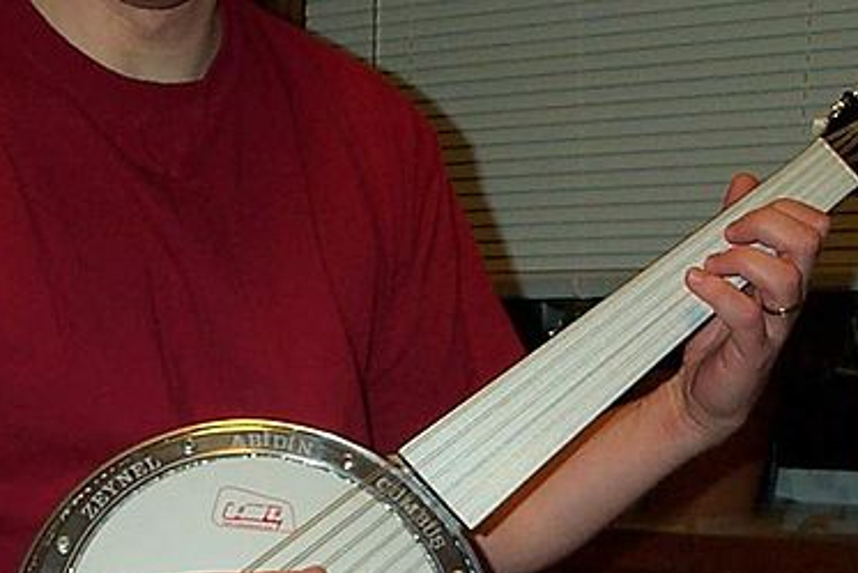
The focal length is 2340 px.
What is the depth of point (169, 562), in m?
1.296
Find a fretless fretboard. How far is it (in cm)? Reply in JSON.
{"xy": [590, 362], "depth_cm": 142.6}
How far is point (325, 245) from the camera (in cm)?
150.6
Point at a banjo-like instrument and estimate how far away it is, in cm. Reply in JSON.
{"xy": [405, 548], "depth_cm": 132.4}
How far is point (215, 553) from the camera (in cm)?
130.4
